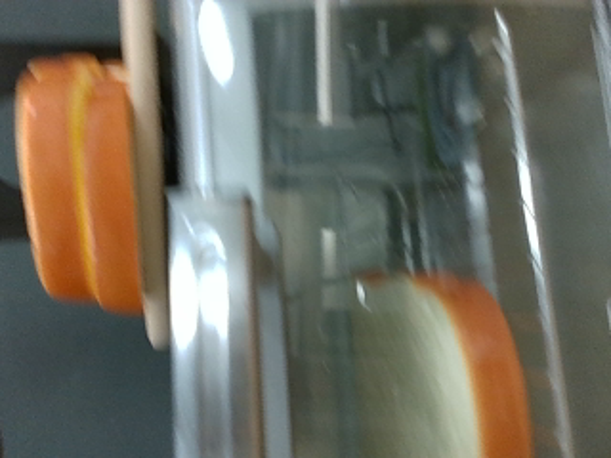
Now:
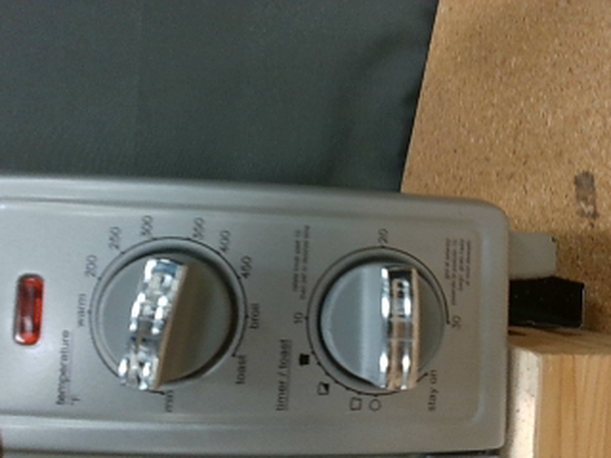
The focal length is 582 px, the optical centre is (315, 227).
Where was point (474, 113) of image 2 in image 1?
out of view
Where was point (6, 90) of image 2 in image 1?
out of view
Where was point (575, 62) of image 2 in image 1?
out of view
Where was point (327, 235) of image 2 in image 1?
out of view
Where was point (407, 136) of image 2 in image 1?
out of view
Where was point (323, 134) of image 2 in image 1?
out of view
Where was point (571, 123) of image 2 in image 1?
out of view
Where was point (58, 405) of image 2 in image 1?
out of view
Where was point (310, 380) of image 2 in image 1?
out of view
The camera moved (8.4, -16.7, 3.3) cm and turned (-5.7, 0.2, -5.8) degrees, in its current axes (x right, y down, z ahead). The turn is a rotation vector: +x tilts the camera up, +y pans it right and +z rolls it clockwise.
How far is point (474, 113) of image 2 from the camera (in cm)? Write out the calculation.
In image 1: out of view, so can't triangulate
Depth by eye ≈ 35.0 cm
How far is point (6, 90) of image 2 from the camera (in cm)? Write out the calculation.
In image 1: out of view, so can't triangulate
Depth by eye ≈ 41.3 cm
